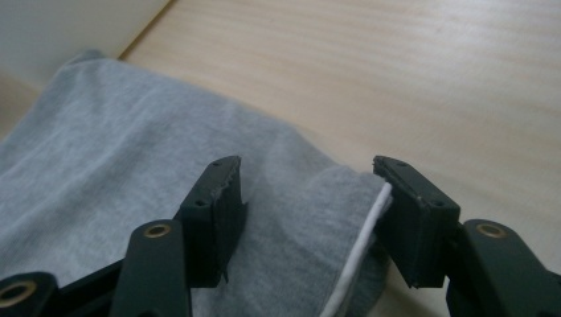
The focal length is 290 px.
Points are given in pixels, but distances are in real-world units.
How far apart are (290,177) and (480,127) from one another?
0.285ft

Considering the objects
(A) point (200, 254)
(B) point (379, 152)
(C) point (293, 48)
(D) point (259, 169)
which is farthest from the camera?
(C) point (293, 48)

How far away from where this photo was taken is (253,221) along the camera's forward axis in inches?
3.78

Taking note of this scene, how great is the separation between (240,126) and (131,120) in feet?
0.240

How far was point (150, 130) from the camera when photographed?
148 millimetres

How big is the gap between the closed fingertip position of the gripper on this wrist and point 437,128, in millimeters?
66

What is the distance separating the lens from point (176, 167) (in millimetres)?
128

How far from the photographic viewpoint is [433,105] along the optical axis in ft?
0.435

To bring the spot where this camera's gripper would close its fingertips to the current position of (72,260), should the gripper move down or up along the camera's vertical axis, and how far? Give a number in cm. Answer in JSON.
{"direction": "down", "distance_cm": 3.4}

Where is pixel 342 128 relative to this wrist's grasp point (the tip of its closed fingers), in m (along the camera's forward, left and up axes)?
(0.028, -0.021, 0.021)

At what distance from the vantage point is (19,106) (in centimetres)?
21.7

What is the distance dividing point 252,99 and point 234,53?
4.2 centimetres

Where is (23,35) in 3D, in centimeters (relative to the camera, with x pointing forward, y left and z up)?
(16.4, 14.7, 7.1)

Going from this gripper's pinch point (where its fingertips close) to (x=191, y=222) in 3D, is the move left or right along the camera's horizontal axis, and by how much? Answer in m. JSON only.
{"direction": "left", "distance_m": 0.030}

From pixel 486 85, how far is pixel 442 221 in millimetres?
97

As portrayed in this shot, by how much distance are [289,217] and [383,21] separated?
13.6cm

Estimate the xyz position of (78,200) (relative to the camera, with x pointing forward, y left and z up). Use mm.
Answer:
(131, 92, -19)

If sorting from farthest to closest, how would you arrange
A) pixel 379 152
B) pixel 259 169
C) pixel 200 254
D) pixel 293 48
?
pixel 293 48
pixel 379 152
pixel 259 169
pixel 200 254

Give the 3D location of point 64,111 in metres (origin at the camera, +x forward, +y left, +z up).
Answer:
(0.176, 0.133, 0.029)

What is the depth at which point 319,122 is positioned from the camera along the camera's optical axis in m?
0.146

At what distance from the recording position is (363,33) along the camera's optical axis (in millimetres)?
166

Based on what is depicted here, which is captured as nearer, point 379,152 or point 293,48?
point 379,152

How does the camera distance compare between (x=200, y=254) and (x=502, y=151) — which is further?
(x=502, y=151)

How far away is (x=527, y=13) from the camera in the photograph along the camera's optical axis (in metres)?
0.142

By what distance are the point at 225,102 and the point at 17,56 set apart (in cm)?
13.5

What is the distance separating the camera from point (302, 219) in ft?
0.291
